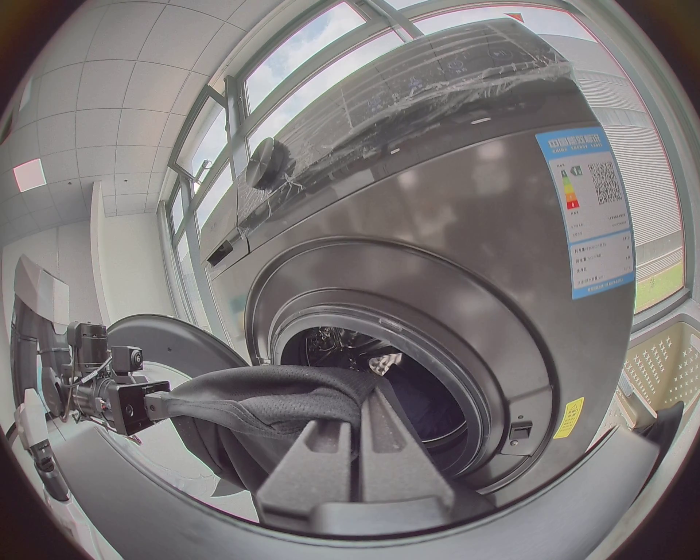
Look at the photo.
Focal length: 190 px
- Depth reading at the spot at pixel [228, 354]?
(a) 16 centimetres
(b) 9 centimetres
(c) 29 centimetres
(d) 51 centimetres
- c
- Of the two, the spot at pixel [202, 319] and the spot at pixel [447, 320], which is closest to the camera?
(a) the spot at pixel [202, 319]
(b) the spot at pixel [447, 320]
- b
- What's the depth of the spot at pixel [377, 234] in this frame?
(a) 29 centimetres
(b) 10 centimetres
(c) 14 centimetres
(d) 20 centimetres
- c
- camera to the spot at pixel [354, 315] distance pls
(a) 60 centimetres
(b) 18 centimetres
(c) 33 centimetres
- b
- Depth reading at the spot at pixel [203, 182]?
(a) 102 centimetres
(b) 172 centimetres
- b
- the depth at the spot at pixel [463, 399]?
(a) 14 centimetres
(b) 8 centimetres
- a
